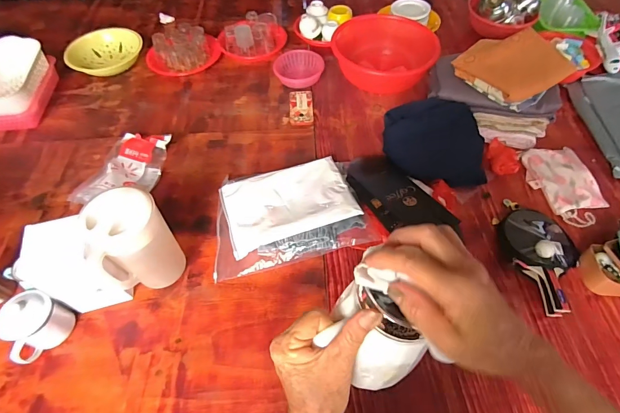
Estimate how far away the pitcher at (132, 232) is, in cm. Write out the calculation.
Opposite edges: (86, 253), (184, 254)
True size ~ 19.8 cm
Size in pixels = sqrt((184 - 86)**2 + (254 - 253)**2) = 98 px
Focal length ~ 360 px
Distance from the camera = focal length * true size / size in pixels = 360 * 19.8 / 98 = 72.7 cm
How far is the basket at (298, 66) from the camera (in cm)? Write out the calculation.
Opposite edges: (272, 69), (324, 69)
True size ~ 18.0 cm
Size in pixels = 324 - 272 = 52 px
Distance from the camera = focal length * true size / size in pixels = 360 * 18.0 / 52 = 124.6 cm
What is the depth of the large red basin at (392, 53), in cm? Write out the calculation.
Opposite edges: (331, 49), (441, 49)
True size ~ 37.8 cm
Size in pixels = 441 - 331 = 110 px
Distance from the camera = focal length * true size / size in pixels = 360 * 37.8 / 110 = 123.7 cm
